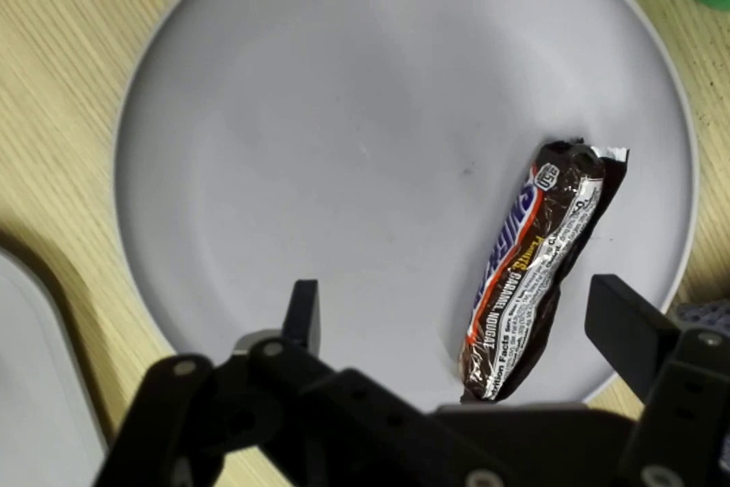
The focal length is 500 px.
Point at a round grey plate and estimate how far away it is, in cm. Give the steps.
Location: (327, 172)
Edge pixels: (116, 204), (696, 204)
Size in pixels = 696 − 116 = 580 px
Physical size ≈ 26.6 cm
Depth = focal length × physical size / size in pixels = 500 × 26.6 / 580 = 22.9 cm
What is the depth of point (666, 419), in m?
0.081
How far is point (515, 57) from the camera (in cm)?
21.4
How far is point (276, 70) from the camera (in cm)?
22.4
